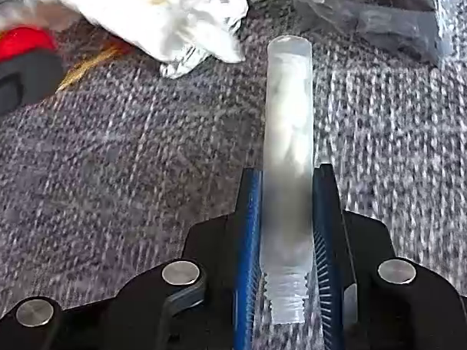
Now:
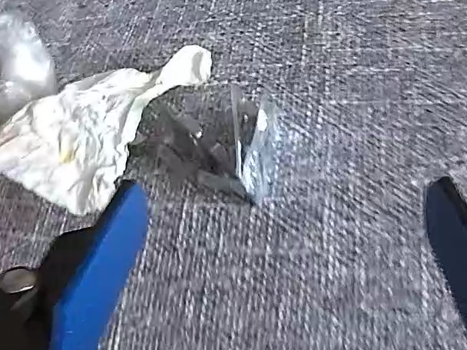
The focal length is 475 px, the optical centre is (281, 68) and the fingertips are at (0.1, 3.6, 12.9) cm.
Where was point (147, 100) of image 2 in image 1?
out of view
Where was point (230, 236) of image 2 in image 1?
[404, 111]
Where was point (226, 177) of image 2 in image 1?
[414, 12]
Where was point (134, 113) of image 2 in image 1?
out of view
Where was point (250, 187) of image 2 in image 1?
[439, 33]
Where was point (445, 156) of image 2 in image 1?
out of view
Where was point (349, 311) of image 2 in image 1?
out of view
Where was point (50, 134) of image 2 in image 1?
out of view
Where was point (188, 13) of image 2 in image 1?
out of view
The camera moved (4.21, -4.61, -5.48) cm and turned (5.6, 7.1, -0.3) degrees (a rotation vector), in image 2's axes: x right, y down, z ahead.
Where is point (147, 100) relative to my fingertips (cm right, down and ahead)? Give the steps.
Match in image 1: out of view, so can't triangulate
Depth ≈ 21.3 cm
Right of the camera ≈ -6.2 cm
Down from the camera ≈ 1.5 cm
Offset = (right, down, depth) − fingertips = (-6.2, 1.5, 21.3) − (0.1, 3.6, 12.9) = (-6.3, -2.1, 8.4) cm
Between the fingers? no
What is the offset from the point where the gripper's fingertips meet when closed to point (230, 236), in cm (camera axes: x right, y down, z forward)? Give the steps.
Match in image 1: (404, 111)
Lens distortion: small
With the camera's turn undone = (404, 111) rotated by (-5.6, -7.1, 0.3) degrees = (344, 157)
Shift in x = 344 − 230 = 114 px
Pixels from centre = 344 − 281 = 63 px
Depth = (focal length × move right − pixels from centre × move ahead) ÷ shift = (475 × 4.21 − 63 × (-5.48)) ÷ 114 = (1999.75 − (-345.24)) ÷ 114 = 2344.99 ÷ 114 = 20.6 cm
Right of the camera ≈ -2.3 cm
Down from the camera ≈ 7.7 cm
Offset = (right, down, depth) − fingertips = (-2.3, 7.7, 20.6) − (0.1, 3.6, 12.9) = (-2.4, 4.1, 7.7) cm
Between the fingers? no
